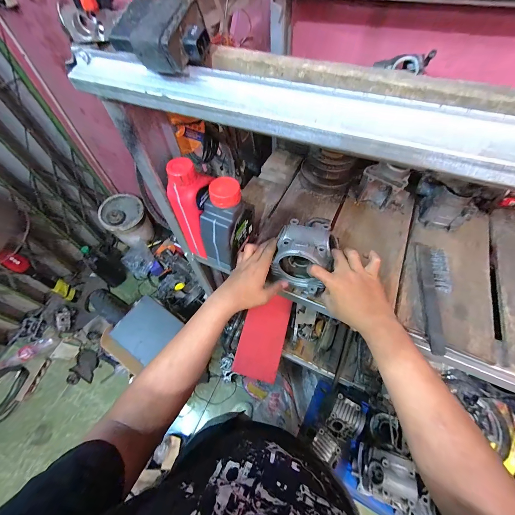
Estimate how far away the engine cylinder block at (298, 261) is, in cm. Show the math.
Opposite edges: (318, 218), (302, 292)
Physical span ~ 15.5 cm
Apparent span = sqrt((318 - 302)**2 + (292 - 218)**2) = 76 px
Focal length ~ 250 px
Depth = focal length * physical span / apparent span = 250 * 15.5 / 76 = 51.0 cm
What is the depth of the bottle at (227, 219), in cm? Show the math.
Opposite edges: (238, 182), (215, 264)
Physical span ~ 16.7 cm
Apparent span = sqrt((238 - 215)**2 + (264 - 182)**2) = 85 px
Depth = focal length * physical span / apparent span = 250 * 16.7 / 85 = 49.1 cm
